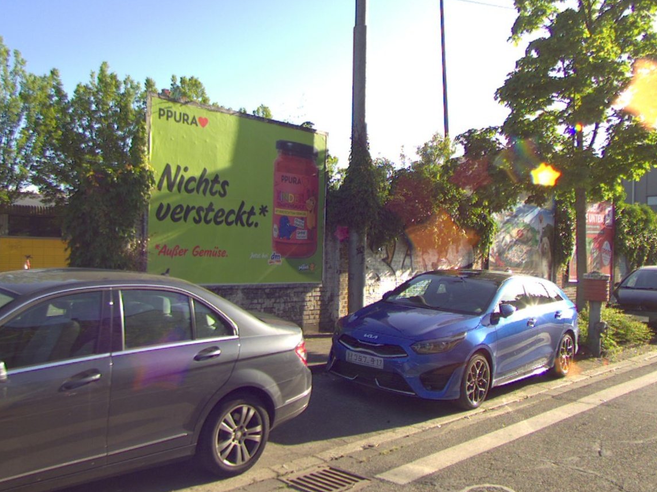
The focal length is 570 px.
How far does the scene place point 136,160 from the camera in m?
7.64

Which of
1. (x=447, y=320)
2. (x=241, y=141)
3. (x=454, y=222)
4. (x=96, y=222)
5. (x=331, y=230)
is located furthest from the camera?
(x=454, y=222)

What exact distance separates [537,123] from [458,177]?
7.69 feet

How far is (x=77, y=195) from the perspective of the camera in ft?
24.5

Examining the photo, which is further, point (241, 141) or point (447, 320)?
point (241, 141)

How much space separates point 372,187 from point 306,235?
1.45 metres

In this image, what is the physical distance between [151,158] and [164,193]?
0.52 meters

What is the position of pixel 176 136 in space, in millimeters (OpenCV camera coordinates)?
(-2207, -1520, 8107)

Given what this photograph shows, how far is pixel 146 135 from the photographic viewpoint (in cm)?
774

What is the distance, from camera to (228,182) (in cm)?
880

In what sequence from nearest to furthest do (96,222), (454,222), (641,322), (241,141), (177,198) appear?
1. (96,222)
2. (177,198)
3. (241,141)
4. (641,322)
5. (454,222)

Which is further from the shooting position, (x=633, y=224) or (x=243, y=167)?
(x=633, y=224)

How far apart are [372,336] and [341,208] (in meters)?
4.28

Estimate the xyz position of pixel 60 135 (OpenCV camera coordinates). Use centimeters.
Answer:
(-1249, -498, 2560)

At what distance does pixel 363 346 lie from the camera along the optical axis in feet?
21.8

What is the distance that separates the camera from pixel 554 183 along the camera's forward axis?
41.0ft

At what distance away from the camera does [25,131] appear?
21187 mm

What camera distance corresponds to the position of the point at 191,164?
8.33 meters

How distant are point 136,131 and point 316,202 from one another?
3594mm

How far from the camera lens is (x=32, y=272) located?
3.76 m

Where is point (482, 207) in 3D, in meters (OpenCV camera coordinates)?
(3.62, -0.87, 14.26)

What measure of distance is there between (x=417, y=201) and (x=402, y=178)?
2.50ft

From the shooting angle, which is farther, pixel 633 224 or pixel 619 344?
pixel 633 224
